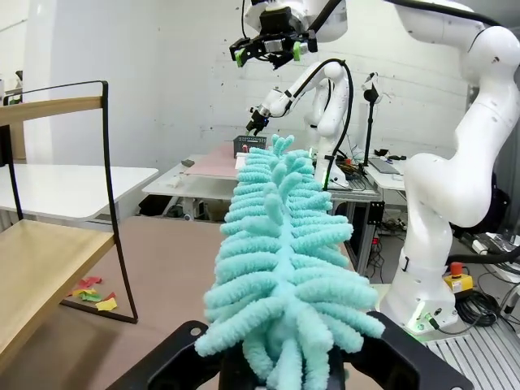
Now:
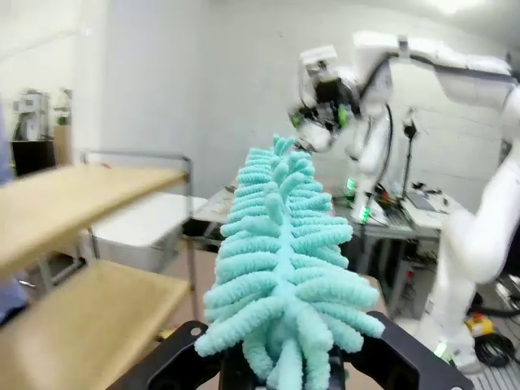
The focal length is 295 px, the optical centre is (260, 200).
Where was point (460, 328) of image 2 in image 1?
[440, 284]
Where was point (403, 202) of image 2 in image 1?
[366, 168]
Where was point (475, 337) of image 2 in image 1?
[455, 294]
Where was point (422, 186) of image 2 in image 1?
[386, 152]
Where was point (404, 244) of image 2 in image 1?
[368, 209]
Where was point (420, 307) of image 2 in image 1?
[390, 273]
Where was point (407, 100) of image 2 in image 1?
[367, 67]
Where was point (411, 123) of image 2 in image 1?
[372, 87]
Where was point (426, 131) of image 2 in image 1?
[388, 95]
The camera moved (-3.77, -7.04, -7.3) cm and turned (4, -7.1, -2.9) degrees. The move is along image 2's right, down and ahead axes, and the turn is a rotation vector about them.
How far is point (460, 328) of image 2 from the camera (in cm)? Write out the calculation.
Match in image 1: (440, 284)
Lens distortion: too large to triangulate
Depth by eye ≈ 56.9 cm
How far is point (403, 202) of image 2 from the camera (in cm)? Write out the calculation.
Match in image 1: (366, 168)
Lens distortion: too large to triangulate
Depth by eye ≈ 195.9 cm
